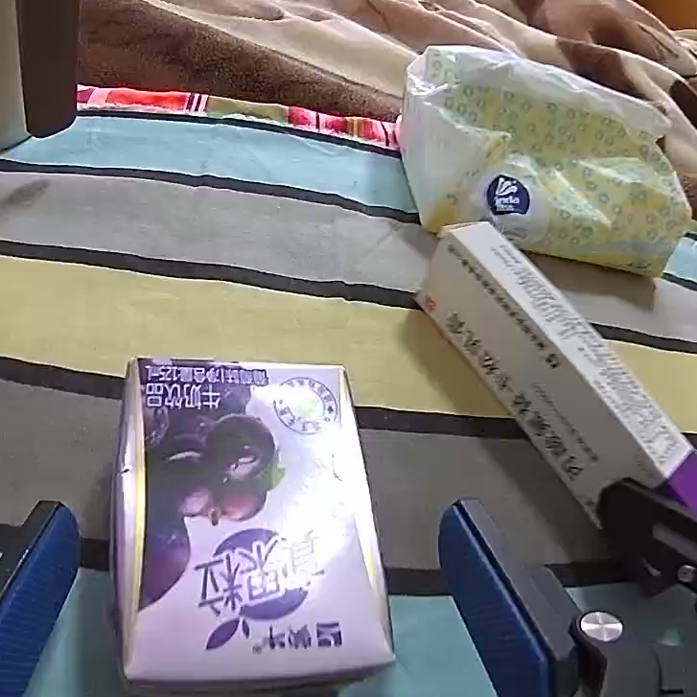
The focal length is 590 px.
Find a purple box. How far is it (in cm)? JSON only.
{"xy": [245, 559], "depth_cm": 10.1}
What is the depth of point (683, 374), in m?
0.209
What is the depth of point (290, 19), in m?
0.464
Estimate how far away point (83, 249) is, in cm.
19.7
